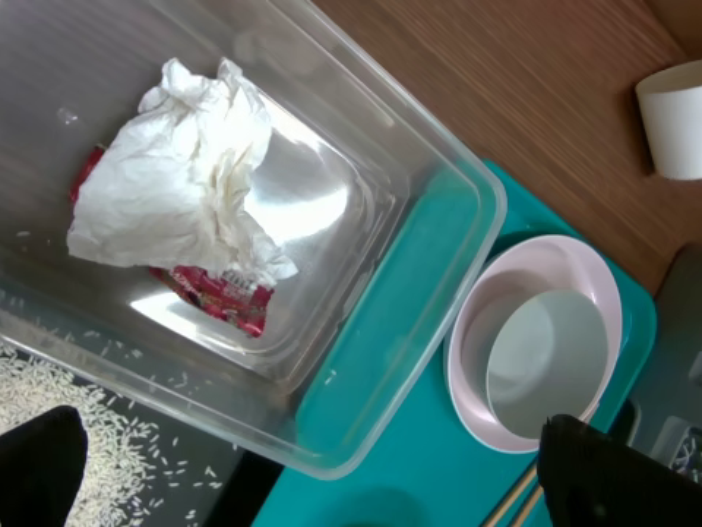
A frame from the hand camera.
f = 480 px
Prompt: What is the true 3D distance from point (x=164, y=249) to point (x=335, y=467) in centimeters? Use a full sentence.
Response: Measured point to point, point (x=164, y=249) and point (x=335, y=467) are 14.7 cm apart.

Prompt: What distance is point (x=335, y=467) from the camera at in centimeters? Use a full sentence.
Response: Relative to the camera, point (x=335, y=467) sits at a depth of 24.8 cm.

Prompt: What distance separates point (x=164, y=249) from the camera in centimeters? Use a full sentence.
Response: Along the camera's viewing axis, point (x=164, y=249) is 25.0 cm out.

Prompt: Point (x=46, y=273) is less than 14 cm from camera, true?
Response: Nope.

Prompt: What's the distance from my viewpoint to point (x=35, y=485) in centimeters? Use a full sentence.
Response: In camera coordinates, point (x=35, y=485) has a depth of 7.5 cm.

